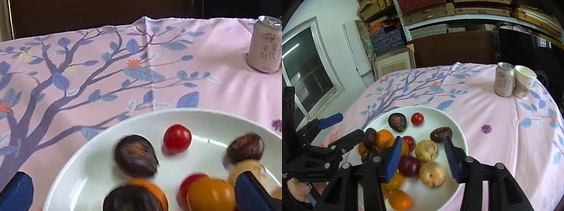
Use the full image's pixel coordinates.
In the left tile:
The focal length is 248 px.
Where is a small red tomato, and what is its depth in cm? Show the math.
Position in the image: (177, 138)
Edges: (177, 124), (177, 153)
Apparent span = 153 - 124 = 29 px
Actual span ≈ 3.1 cm
Depth = focal length · actual span / apparent span = 248 · 3.1 / 29 = 26.5 cm
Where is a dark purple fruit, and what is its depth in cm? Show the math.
Position in the image: (135, 150)
Edges: (116, 165), (155, 151)
Apparent span = √((155 - 116)² + (165 - 151)²) = 41 px
Actual span ≈ 3.8 cm
Depth = focal length · actual span / apparent span = 248 · 3.8 / 41 = 23.0 cm
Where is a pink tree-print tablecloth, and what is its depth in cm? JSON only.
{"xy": [56, 82], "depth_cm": 38.5}
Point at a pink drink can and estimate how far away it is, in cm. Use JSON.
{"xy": [267, 44], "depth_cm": 36.3}
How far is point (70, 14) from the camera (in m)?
1.02
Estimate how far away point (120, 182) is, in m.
0.23
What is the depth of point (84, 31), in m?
0.53
